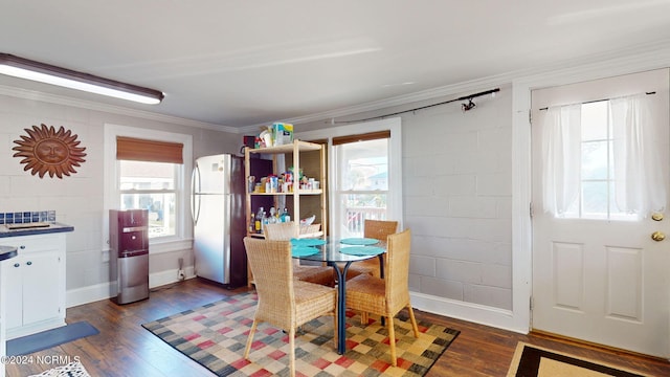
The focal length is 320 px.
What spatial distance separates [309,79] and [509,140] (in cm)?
190

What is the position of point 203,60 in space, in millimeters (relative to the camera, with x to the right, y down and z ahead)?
(-1031, -1006, 2510)

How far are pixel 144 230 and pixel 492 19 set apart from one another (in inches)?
158

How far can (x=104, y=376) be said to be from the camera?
2191 mm

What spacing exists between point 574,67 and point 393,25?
1.69 metres

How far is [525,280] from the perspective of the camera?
282cm

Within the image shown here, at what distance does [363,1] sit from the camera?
5.72ft

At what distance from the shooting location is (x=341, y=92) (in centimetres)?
334

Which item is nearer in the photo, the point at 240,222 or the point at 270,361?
the point at 270,361

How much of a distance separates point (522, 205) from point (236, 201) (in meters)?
3.28

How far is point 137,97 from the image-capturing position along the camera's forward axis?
3188 millimetres

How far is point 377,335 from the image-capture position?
275cm

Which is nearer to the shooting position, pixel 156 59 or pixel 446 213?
pixel 156 59

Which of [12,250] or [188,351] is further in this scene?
[188,351]

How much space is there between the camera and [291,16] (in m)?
1.88

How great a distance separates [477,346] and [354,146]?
2.46 m

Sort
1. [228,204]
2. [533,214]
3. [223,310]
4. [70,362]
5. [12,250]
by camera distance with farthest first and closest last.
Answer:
[228,204]
[223,310]
[533,214]
[70,362]
[12,250]

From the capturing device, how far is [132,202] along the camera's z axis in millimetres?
4090

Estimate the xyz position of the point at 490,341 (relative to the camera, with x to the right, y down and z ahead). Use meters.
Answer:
(1.29, 1.27, 2.65)

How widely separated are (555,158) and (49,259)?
4.59 m

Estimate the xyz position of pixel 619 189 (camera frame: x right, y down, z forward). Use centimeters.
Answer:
(219, 0, 246)

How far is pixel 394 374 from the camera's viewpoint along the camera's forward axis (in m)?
2.18

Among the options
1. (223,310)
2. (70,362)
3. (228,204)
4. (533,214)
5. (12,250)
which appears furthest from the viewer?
(228,204)
